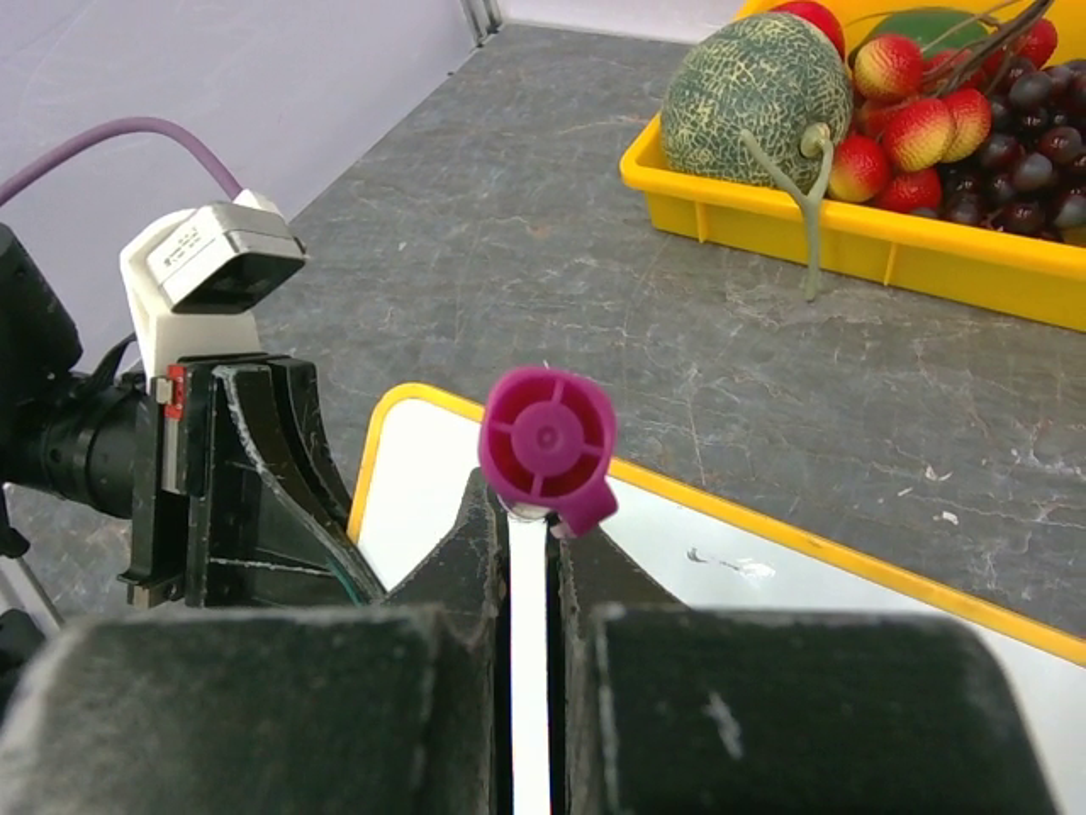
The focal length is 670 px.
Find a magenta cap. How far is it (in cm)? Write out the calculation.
Position in the image: (548, 433)
Opposite edges: (479, 450), (613, 450)
Size in pixels = 613 − 479 = 134 px
Actual size ≈ 1.6 cm
Distance = focal length × actual size ÷ size in pixels = 670 × 1.6 ÷ 134 = 8.0 cm
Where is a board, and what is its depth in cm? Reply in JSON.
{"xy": [744, 559], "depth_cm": 20.4}
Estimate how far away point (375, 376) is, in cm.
49.5
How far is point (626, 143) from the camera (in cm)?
56.9
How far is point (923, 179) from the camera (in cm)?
40.0
